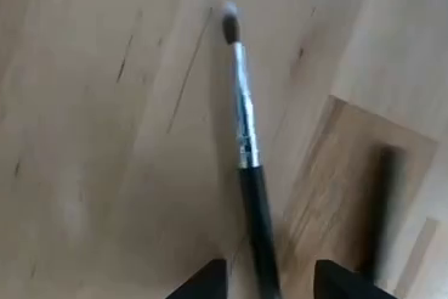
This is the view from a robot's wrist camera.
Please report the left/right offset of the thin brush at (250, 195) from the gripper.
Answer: For the thin brush at (250, 195): 7mm to the left.
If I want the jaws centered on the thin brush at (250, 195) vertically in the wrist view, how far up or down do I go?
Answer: Shift 22mm up to line up.
